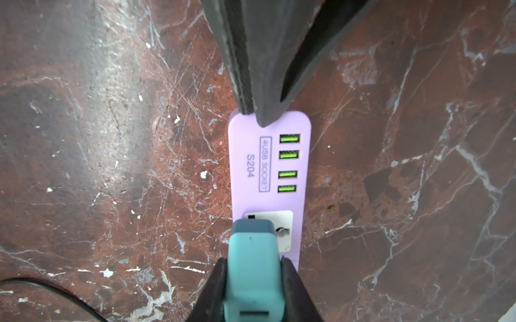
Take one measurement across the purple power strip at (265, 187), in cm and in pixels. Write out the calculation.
Physical size ≈ 4.7 cm
Opposite edges: (231, 185), (305, 190)
Size in the image = √((305 - 231)² + (190 - 185)²) = 74 px
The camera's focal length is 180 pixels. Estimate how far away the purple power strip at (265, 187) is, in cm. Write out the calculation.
Depth = focal length · physical size / size in the image = 180 · 4.7 / 74 = 11.4 cm
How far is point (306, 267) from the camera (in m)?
0.184
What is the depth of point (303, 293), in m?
0.069
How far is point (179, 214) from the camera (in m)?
0.151
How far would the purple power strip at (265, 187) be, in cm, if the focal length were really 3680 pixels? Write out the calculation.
Depth = focal length · physical size / size in the image = 3680 · 4.7 / 74 = 233.7 cm
